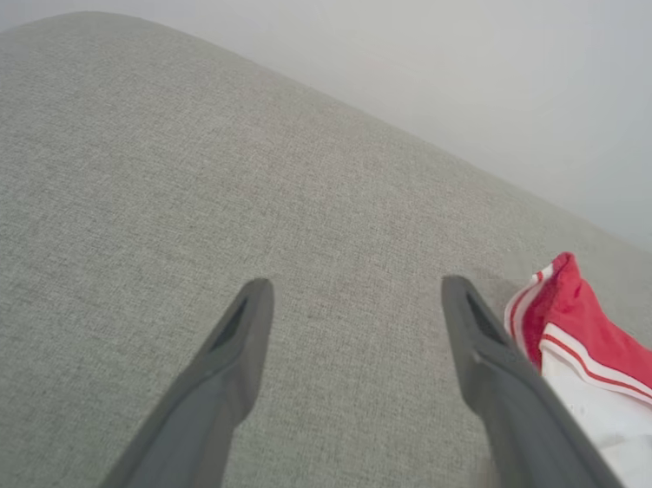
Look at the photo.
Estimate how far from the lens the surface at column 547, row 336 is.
approx. 26.0 centimeters
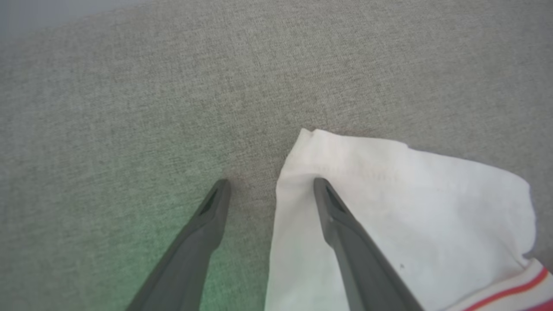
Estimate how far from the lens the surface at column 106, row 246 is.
approx. 8.8 centimeters
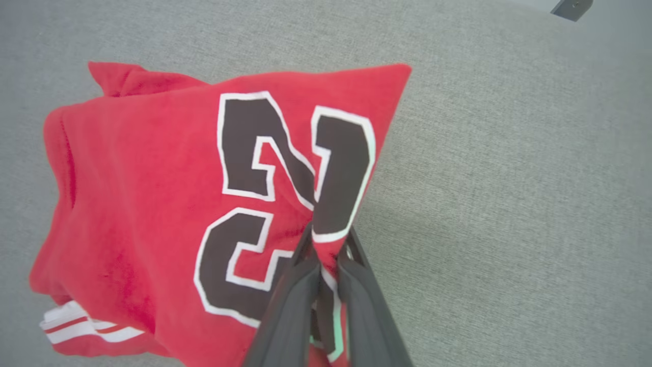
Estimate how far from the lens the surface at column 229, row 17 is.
approx. 21.0 centimeters
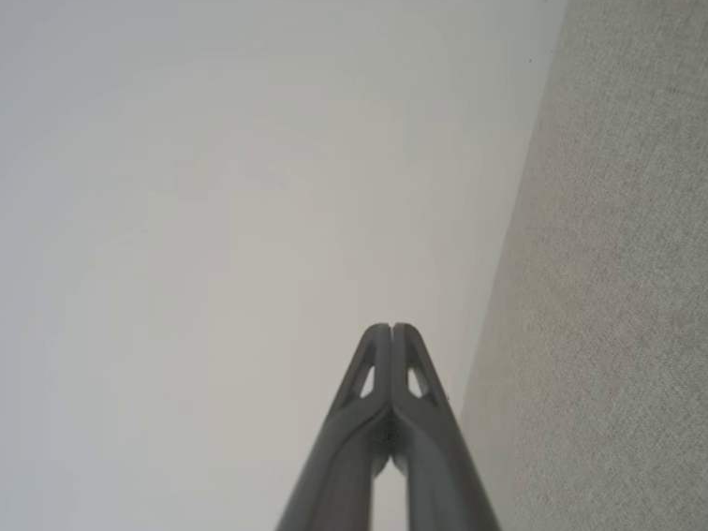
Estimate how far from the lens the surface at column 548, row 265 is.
approx. 27.7 centimeters
